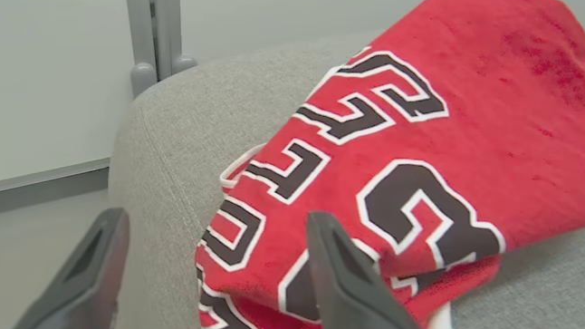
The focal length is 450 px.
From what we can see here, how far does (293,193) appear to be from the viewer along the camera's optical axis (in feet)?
0.57

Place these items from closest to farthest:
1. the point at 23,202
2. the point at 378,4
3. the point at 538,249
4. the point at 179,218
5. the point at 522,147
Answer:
1. the point at 522,147
2. the point at 538,249
3. the point at 179,218
4. the point at 23,202
5. the point at 378,4

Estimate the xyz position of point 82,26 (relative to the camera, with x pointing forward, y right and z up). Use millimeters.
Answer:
(585, -290, 194)

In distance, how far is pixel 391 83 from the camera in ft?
0.68

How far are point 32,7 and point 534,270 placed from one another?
0.60 m

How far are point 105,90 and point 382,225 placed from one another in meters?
0.59

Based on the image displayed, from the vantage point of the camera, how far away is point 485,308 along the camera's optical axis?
0.22 m

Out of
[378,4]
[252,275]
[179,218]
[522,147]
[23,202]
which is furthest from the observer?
[378,4]

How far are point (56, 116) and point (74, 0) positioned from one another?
0.18m

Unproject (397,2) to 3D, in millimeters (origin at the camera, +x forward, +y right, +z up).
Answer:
(847, 180, 284)

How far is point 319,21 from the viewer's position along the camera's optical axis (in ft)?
2.58

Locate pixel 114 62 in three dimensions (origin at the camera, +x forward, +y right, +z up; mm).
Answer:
(636, -264, 155)

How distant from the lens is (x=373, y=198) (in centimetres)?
17.5

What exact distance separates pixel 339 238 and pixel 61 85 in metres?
0.63

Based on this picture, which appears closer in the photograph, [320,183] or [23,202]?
[320,183]

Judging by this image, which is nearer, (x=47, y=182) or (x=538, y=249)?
(x=538, y=249)

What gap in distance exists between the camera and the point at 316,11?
0.77m

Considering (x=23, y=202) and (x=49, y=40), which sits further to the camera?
(x=23, y=202)

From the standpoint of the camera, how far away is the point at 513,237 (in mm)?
191

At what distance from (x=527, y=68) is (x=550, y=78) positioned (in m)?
0.01

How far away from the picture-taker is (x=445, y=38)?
0.22 metres

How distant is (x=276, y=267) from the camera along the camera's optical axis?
0.519 ft

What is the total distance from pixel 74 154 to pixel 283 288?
2.084ft
